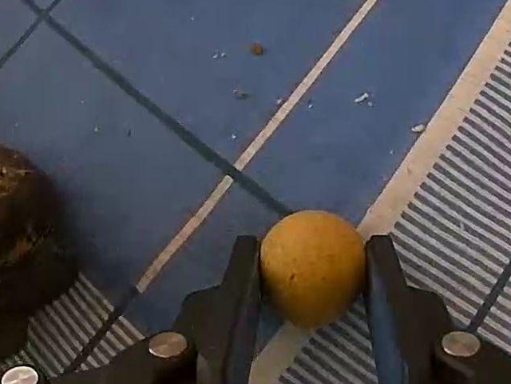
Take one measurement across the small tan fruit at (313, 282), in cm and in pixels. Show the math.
Real size ≈ 2.8 cm
Edge pixels: (310, 209), (315, 327)
Apparent size = sqrt((315 - 310)^2 + (327 - 209)^2) = 118 px
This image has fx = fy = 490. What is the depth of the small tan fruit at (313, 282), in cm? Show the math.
Depth = focal length * real size / apparent size = 490 * 2.8 / 118 = 11.6 cm
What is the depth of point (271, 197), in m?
0.132
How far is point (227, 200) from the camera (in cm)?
13.2
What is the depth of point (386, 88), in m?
0.141
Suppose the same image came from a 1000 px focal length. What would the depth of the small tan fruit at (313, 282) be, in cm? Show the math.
Depth = focal length * real size / apparent size = 1000 * 2.8 / 118 = 23.7 cm
